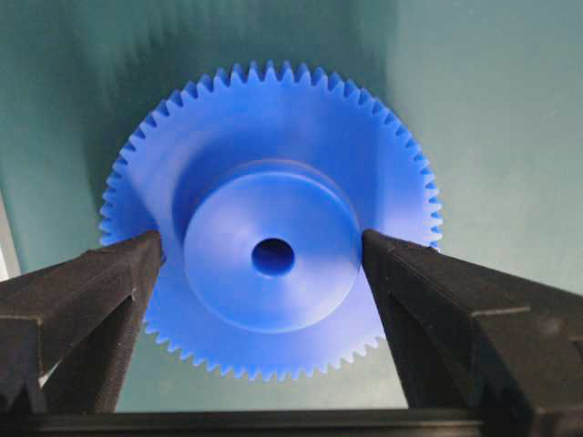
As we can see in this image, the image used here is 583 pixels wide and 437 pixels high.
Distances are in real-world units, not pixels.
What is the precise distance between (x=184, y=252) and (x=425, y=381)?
0.076 m

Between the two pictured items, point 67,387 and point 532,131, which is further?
point 532,131

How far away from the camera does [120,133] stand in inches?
6.98

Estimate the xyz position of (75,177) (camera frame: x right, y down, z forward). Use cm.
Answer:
(-6.5, -1.2, 18.2)

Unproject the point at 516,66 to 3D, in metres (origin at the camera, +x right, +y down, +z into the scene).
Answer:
(0.071, -0.044, 0.173)

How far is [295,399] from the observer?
0.717 feet

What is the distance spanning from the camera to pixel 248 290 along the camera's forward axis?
171 mm

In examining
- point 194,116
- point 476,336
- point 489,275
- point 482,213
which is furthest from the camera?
point 482,213

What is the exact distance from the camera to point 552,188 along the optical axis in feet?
0.619

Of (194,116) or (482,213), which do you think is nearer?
(194,116)

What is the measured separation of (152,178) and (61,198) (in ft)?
0.126

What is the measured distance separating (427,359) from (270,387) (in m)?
0.097

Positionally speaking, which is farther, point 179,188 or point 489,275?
point 179,188

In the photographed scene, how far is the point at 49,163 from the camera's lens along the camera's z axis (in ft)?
0.592

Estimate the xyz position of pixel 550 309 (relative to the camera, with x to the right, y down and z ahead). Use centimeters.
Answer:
(4.6, 1.6, 9.8)

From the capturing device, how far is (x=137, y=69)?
0.170 meters

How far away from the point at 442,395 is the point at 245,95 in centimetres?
9.2

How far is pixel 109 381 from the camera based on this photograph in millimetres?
127

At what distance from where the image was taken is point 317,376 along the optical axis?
0.214 meters

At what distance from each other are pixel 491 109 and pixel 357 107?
0.046 metres

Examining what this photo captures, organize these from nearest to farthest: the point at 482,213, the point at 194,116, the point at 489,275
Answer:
1. the point at 489,275
2. the point at 194,116
3. the point at 482,213

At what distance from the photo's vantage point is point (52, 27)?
165mm

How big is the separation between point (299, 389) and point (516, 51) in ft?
0.452
